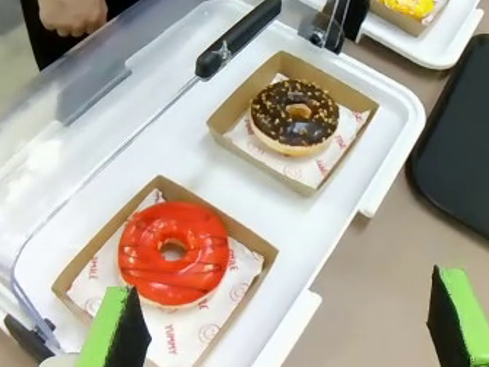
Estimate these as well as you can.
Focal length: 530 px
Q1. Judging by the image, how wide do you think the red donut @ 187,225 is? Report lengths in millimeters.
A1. 91 mm

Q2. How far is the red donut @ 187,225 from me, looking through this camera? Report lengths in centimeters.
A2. 43.4 cm

